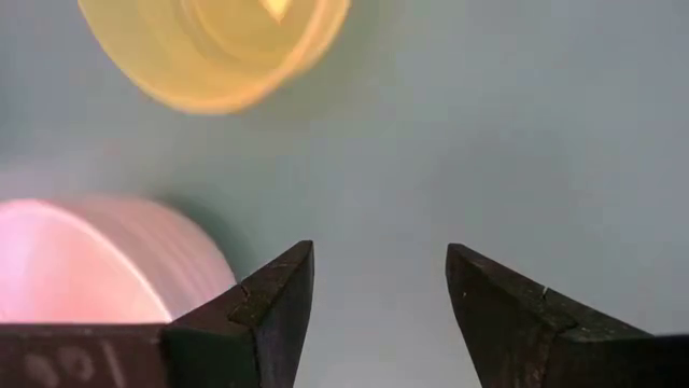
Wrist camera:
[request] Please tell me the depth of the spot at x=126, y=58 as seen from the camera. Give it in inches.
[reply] 6 in
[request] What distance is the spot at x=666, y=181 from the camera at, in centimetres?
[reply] 12 cm
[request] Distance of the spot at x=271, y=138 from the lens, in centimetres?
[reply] 19 cm
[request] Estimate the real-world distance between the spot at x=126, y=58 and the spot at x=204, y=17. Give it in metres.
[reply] 0.05 m
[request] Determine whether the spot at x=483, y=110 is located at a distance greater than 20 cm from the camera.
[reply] No
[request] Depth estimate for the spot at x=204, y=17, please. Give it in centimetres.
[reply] 17 cm
